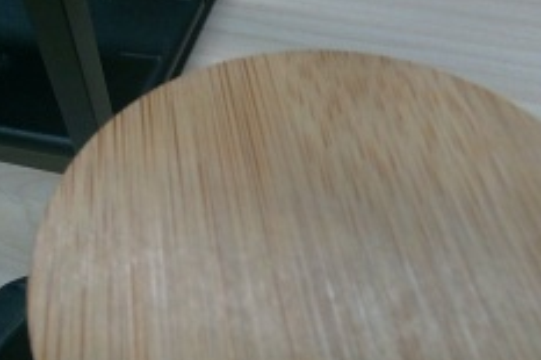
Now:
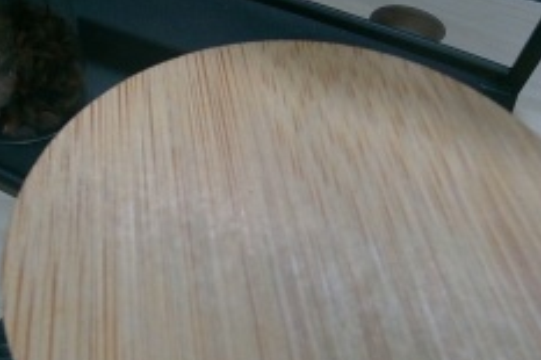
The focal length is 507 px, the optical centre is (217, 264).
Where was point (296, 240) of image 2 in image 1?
moved
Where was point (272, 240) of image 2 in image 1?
moved
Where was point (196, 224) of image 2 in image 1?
moved
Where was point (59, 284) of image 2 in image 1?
moved
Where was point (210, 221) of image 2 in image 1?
moved
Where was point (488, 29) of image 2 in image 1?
out of view
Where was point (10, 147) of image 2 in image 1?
out of view
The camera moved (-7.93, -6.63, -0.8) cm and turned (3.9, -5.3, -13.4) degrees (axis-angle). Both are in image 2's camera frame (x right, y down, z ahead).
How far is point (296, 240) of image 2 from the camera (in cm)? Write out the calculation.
Match in image 1: it moved, so can't triangulate
Estimated depth ≈ 7.2 cm
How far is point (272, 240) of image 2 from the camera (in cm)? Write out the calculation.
Match in image 1: it moved, so can't triangulate
Estimated depth ≈ 7.2 cm
